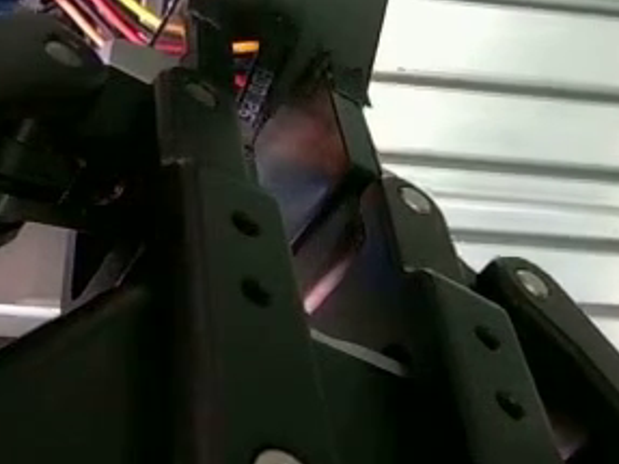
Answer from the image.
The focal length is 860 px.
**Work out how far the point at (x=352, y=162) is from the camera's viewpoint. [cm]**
13.0 cm

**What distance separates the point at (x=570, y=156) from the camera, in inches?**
16.4 in

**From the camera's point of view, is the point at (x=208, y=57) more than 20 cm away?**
no

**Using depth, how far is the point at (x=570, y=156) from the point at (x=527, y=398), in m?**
0.341 m

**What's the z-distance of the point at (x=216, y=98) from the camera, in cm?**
12.0 cm

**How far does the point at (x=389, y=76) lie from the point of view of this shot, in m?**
0.377 m

